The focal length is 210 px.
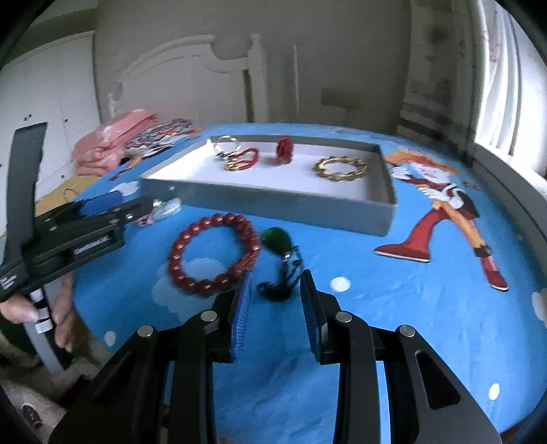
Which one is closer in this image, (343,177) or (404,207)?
(404,207)

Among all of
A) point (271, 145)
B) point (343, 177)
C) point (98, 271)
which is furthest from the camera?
point (271, 145)

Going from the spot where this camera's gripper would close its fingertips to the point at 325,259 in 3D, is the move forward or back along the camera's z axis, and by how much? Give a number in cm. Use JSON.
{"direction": "forward", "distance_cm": 2.3}

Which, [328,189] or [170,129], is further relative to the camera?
[170,129]

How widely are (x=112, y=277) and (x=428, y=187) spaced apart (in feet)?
1.252

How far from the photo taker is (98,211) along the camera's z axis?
0.568ft

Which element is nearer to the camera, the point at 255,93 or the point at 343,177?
the point at 343,177

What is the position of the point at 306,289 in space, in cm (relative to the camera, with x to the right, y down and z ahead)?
(1.5, 2.9, 9.5)

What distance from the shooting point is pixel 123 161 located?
86.0 centimetres

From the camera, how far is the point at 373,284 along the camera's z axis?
0.130 meters

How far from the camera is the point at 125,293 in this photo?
13.2 centimetres

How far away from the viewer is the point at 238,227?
17.3 cm

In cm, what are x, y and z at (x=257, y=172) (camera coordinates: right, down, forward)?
(-2.3, -7.1, 27.3)

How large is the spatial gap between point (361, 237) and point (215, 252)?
12.1 centimetres

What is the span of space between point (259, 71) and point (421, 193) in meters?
0.951

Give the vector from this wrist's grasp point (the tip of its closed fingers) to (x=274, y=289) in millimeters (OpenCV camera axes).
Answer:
(-1, 4, 4)

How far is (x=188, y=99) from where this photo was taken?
40.11 inches

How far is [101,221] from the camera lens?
0.114 m

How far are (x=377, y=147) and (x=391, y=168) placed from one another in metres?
0.042

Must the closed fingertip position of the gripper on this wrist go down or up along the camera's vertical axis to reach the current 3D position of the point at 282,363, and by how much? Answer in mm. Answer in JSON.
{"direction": "down", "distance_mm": 36}

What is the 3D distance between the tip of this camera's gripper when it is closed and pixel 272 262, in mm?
27

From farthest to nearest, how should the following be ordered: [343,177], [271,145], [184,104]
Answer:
1. [184,104]
2. [271,145]
3. [343,177]

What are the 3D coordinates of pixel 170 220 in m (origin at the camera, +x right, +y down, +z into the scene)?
(-0.110, -0.007, 0.205)

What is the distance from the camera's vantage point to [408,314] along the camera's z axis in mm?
107

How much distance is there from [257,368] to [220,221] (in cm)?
13.0

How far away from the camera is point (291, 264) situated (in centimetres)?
15.0

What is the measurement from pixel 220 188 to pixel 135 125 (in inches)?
51.96
